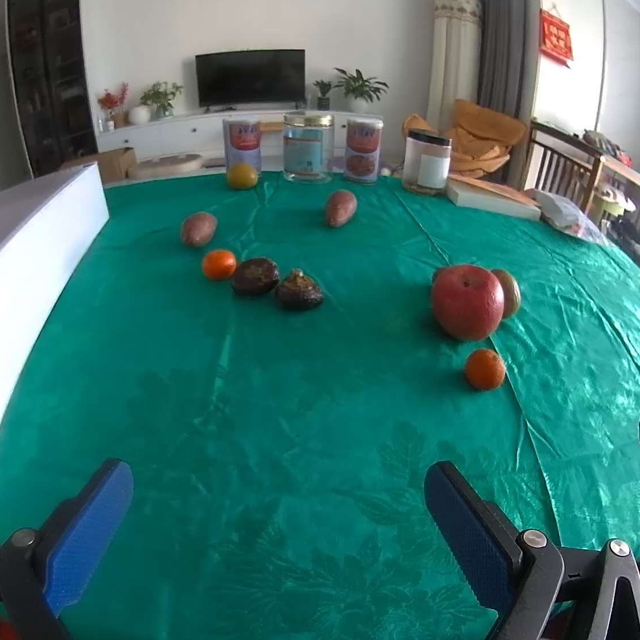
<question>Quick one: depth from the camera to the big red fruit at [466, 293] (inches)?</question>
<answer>9.1</answer>
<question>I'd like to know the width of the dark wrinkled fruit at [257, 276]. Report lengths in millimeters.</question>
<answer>41</answer>
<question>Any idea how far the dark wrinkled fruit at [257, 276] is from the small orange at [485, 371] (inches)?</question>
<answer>7.5</answer>
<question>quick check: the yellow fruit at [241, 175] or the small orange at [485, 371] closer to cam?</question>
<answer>small orange</answer>
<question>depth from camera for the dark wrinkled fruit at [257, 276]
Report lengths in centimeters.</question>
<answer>28.5</answer>
